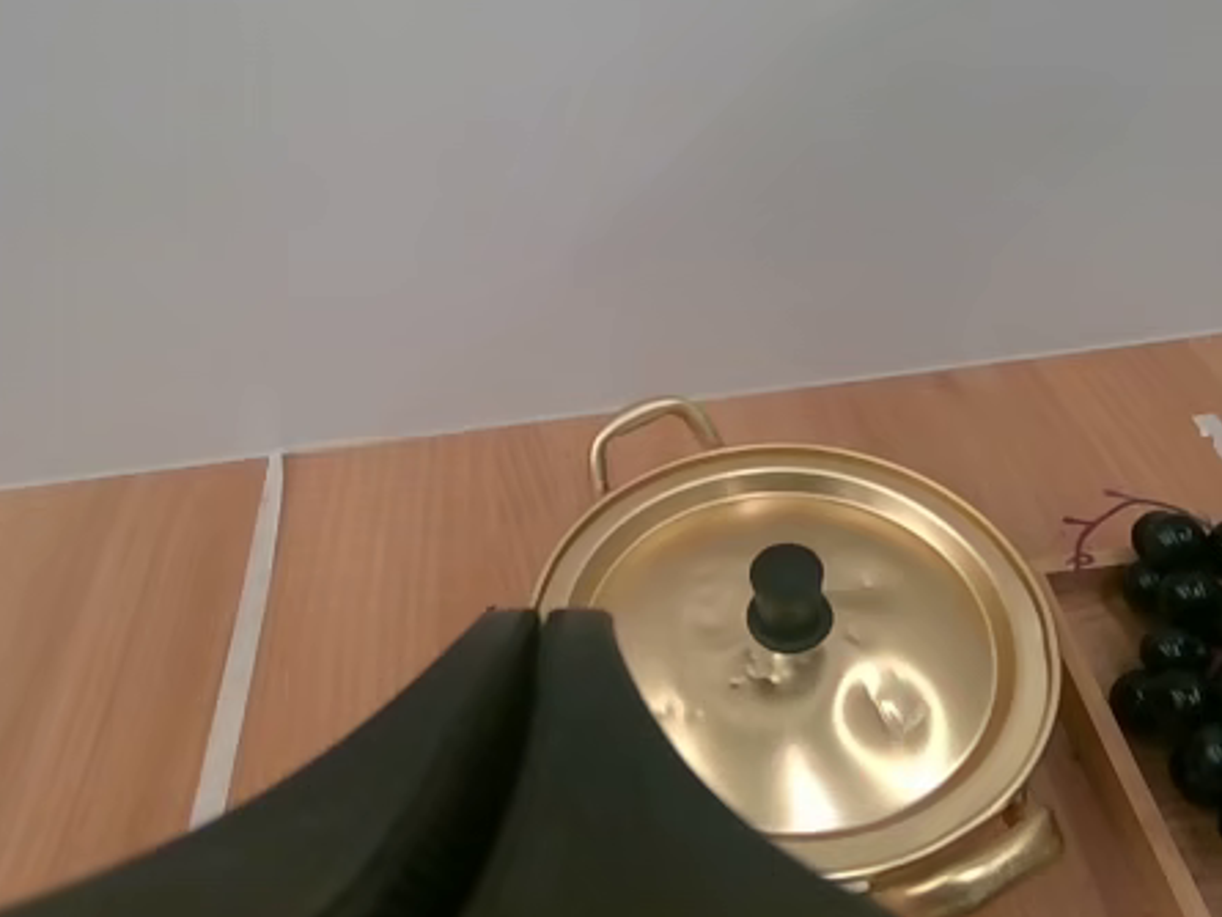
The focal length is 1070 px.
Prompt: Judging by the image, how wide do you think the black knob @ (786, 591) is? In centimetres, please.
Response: That'd be about 2.4 centimetres.

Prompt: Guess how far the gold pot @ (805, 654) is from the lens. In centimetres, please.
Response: It's about 33.3 centimetres away.

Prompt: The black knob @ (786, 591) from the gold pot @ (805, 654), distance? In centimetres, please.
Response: Roughly 2.4 centimetres.

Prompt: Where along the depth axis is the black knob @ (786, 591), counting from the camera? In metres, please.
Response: 0.325 metres or so.

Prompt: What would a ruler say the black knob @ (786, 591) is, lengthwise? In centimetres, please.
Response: Maybe 3.5 centimetres.

